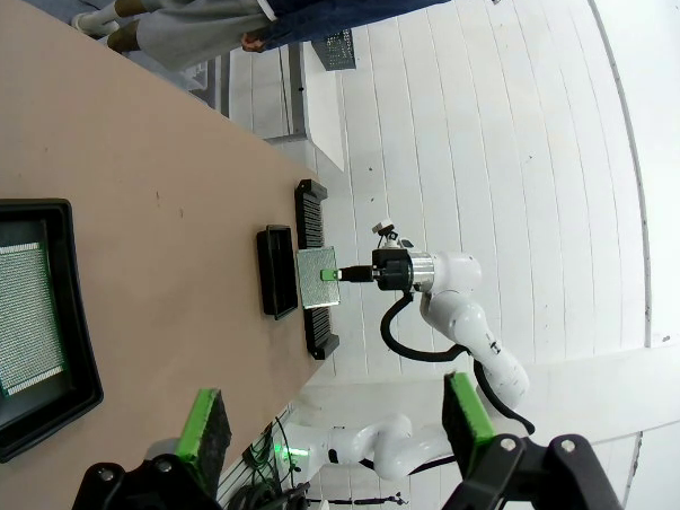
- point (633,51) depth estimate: 182.7 centimetres.
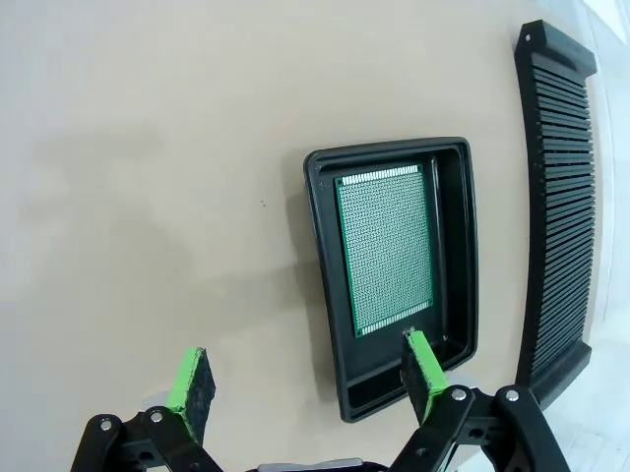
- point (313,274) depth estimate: 23.5 centimetres.
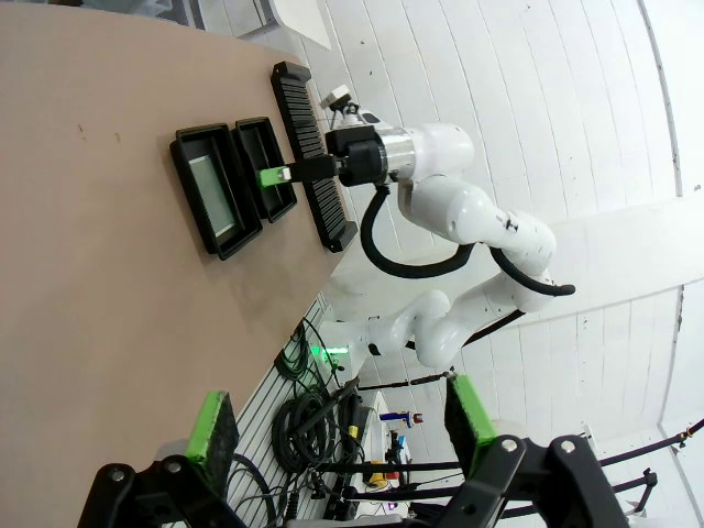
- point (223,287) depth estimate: 56.8 centimetres.
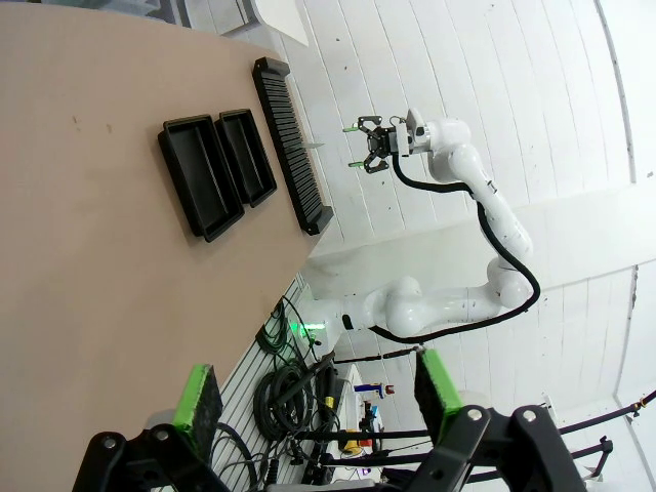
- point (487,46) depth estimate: 168.1 centimetres.
